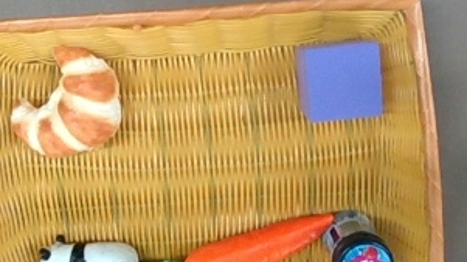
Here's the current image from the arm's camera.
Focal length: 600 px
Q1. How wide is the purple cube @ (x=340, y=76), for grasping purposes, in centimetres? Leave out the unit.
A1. 6.7

